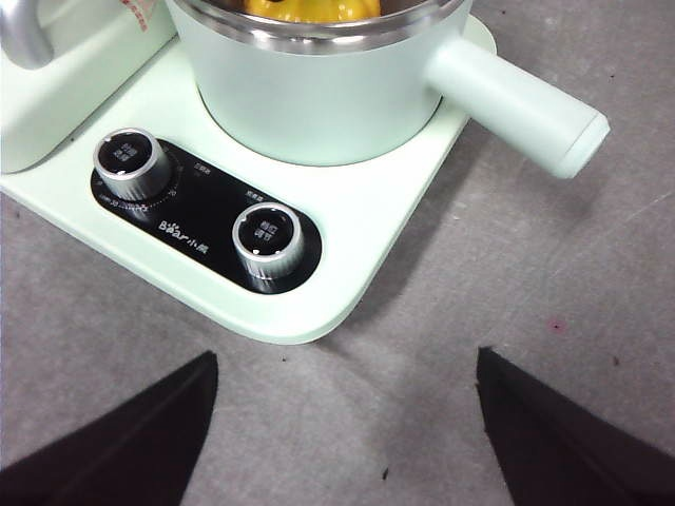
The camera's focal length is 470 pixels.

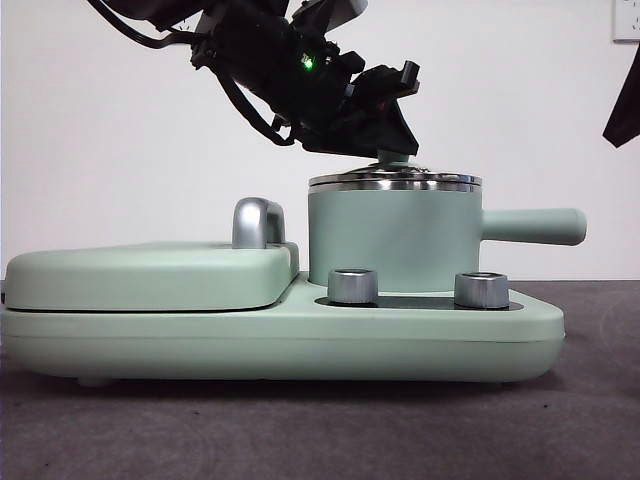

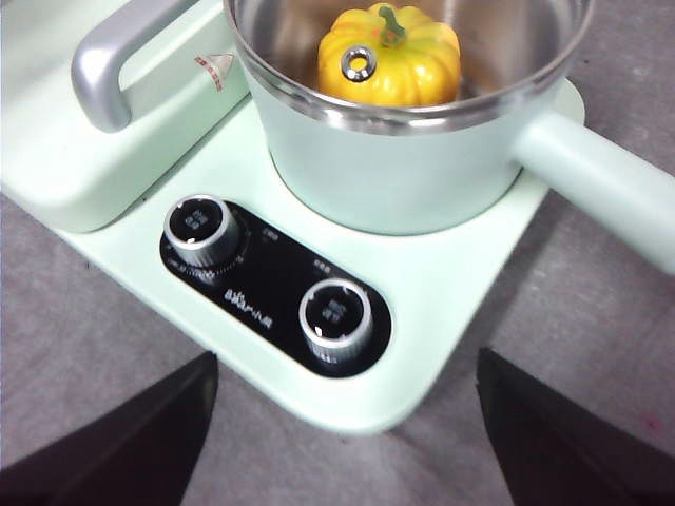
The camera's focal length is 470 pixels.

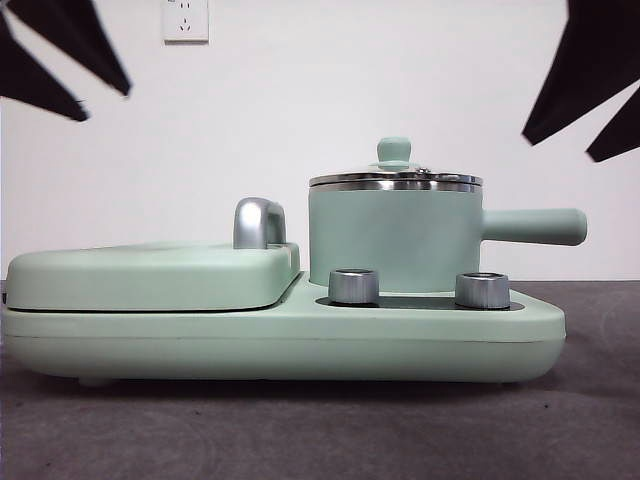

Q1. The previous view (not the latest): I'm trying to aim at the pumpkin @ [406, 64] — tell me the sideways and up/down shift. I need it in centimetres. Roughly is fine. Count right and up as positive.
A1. (3, 7)

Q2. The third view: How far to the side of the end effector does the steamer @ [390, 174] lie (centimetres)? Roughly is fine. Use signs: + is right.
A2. 2

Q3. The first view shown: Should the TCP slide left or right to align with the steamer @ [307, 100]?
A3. left

